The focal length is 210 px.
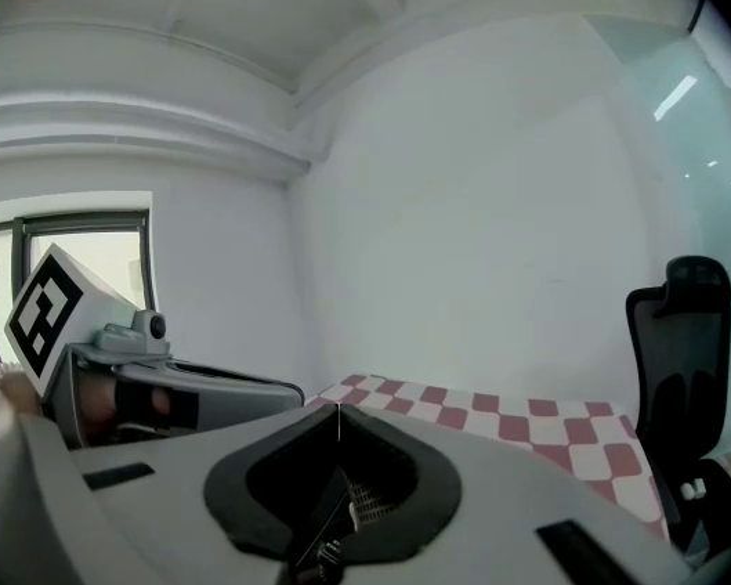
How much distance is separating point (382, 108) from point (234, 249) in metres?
1.322

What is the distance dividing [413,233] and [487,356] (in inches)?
29.08

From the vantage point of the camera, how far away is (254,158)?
112.8cm

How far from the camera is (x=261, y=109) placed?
1319 mm

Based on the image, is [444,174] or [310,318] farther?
[310,318]

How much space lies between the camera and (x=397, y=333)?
1237 mm

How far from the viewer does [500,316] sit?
3.038 ft

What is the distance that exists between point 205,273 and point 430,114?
1.592 meters

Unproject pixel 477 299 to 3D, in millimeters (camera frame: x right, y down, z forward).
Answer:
(550, 31, 979)

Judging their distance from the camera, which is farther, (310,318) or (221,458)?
(310,318)

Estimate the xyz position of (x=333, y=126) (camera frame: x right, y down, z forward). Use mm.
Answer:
(-198, -1199, 1271)

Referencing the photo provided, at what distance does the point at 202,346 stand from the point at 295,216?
118.3cm

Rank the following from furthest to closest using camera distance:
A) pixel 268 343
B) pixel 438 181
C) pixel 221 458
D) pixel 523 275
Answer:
pixel 268 343
pixel 438 181
pixel 523 275
pixel 221 458

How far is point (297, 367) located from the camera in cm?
160.0

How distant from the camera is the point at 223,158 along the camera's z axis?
1.020 metres

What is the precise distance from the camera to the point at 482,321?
973 mm

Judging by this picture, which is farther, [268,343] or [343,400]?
[268,343]

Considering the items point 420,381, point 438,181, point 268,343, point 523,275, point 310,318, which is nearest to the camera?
point 523,275

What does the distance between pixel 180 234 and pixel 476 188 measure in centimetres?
161.5

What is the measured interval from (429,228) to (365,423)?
110.4cm

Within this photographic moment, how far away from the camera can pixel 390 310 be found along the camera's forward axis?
1.240m

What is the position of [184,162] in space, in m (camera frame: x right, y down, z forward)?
(-1.087, -0.826, 0.887)

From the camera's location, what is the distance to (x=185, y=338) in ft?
3.029
